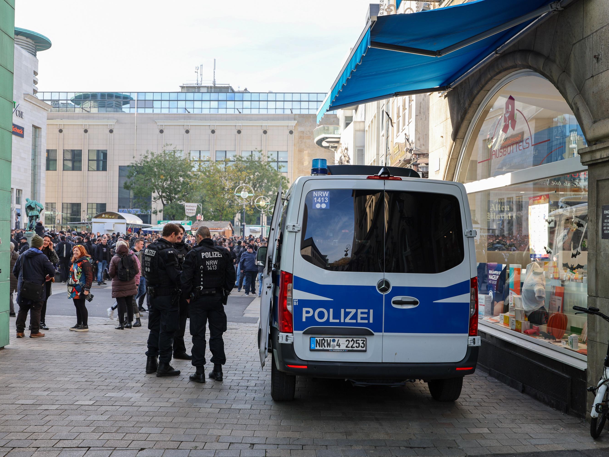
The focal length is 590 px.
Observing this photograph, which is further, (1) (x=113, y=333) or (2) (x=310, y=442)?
(1) (x=113, y=333)

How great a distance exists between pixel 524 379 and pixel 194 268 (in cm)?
412

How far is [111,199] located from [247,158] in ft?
73.7

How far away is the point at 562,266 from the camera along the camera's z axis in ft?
23.8

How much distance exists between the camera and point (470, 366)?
5.67 meters

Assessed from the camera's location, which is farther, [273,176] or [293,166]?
[293,166]

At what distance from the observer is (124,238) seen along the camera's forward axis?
83.2 feet

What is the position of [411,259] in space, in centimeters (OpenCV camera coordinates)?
(101, 29, 563)

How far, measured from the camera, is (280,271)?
5569mm

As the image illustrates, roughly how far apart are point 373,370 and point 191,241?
72.2 ft

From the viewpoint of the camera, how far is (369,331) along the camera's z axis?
18.1ft

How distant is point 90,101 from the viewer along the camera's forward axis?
75.1m

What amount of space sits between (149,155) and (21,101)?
21026mm

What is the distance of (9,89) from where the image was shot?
862 centimetres

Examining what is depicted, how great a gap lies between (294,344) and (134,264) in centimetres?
623

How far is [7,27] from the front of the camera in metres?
8.54

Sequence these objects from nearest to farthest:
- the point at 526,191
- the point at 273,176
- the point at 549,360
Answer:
the point at 549,360, the point at 526,191, the point at 273,176

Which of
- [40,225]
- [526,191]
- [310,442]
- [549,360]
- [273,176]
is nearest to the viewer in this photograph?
[310,442]

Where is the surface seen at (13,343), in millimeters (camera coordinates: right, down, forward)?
(-4561, 1797, 9280)

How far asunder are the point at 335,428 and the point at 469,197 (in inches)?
253

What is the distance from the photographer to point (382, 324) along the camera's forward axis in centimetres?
555

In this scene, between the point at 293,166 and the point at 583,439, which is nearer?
the point at 583,439

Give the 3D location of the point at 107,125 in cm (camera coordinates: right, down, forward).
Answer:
(-2352, -1227, 7071)
